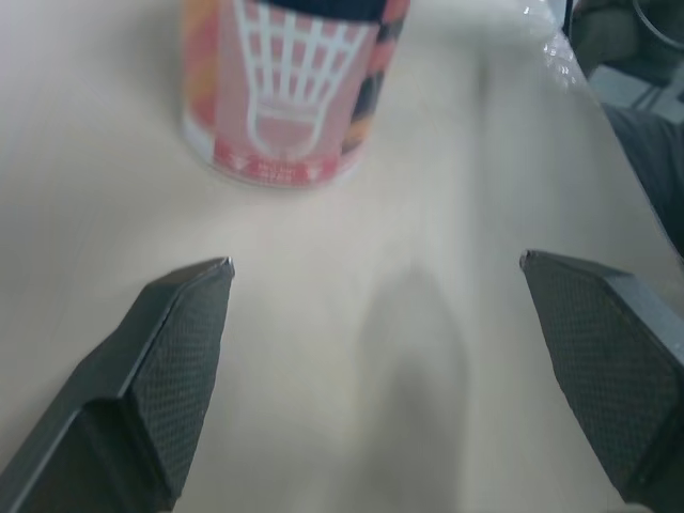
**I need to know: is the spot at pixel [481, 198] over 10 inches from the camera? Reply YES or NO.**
NO.

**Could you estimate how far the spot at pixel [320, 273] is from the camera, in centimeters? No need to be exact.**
12 centimeters.

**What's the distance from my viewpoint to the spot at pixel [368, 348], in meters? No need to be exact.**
0.11 meters.

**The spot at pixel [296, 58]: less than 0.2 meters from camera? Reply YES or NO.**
YES.

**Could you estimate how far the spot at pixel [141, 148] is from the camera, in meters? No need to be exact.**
0.13 meters.

